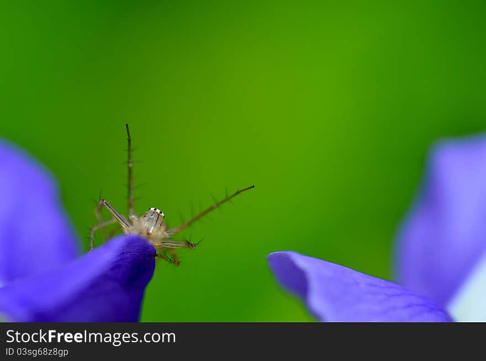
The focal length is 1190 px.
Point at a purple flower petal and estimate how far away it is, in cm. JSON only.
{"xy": [349, 293], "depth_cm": 7.5}
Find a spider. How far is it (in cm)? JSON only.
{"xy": [151, 220], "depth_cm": 10.4}
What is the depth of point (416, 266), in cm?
10.3
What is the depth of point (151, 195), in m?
0.12
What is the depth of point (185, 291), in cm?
11.8
